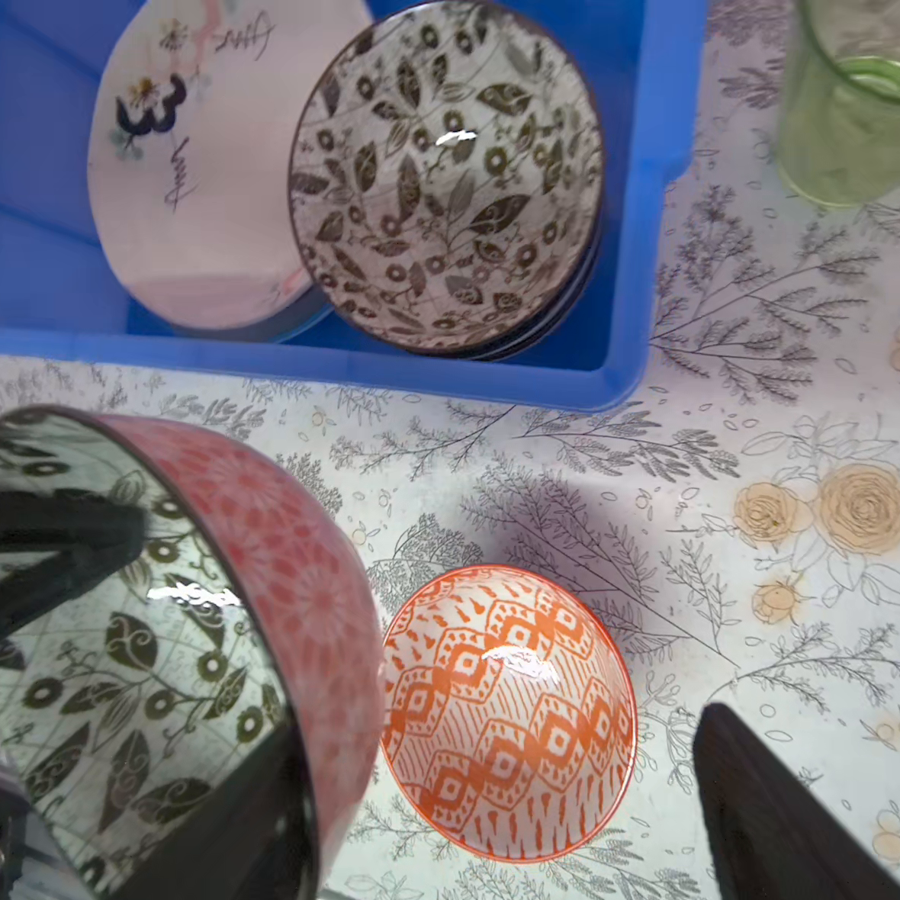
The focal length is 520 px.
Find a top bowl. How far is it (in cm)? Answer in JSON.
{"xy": [449, 141], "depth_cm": 22.2}
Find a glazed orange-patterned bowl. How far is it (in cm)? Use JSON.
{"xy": [510, 738], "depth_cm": 26.0}
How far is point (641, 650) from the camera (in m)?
0.260
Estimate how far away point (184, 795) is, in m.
0.143
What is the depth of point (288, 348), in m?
0.204
